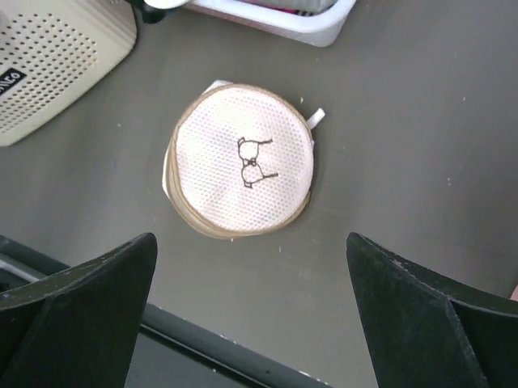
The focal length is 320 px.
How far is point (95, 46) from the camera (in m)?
0.430
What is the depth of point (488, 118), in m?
0.310
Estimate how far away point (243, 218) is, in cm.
34.2
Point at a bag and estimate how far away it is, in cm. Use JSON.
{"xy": [238, 163], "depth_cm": 34.2}
